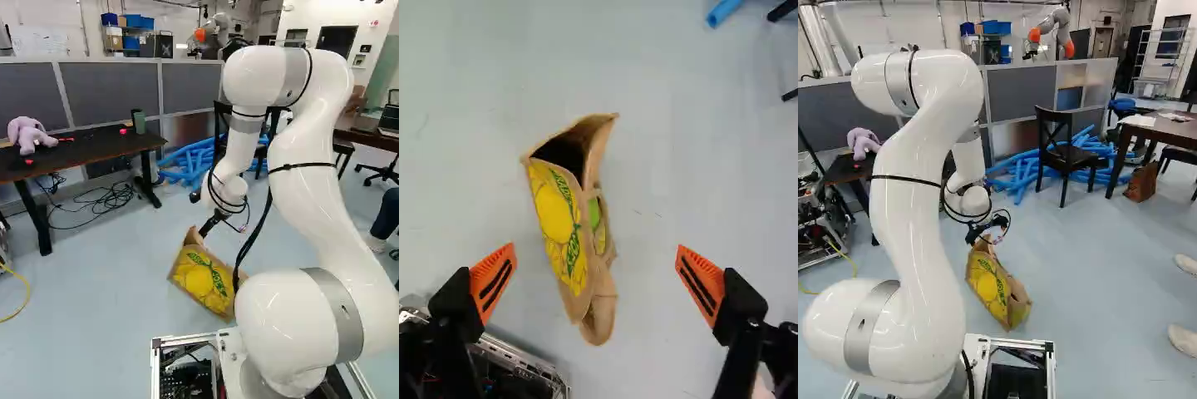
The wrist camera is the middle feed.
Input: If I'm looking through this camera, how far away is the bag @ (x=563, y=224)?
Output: ~53.0 centimeters.
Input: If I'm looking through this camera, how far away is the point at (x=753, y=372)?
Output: ~8.0 centimeters.
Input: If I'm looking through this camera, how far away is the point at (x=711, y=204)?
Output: ~78.3 centimeters.
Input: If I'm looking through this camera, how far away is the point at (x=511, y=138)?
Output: ~65.3 centimeters.
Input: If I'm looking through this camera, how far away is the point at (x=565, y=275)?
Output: ~54.7 centimeters.
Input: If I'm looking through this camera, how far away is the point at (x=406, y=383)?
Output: ~7.9 centimeters.
